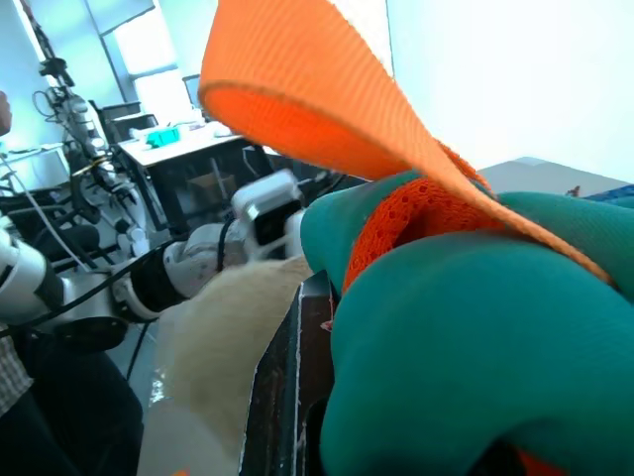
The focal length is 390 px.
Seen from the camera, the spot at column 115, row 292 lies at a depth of 372 mm.
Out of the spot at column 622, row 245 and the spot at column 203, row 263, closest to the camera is the spot at column 622, row 245.
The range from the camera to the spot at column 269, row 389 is 62 mm.
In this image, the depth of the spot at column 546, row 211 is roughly 64 mm.
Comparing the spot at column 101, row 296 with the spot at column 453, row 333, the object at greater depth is the spot at column 101, row 296.
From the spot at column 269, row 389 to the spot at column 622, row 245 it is 56 mm.
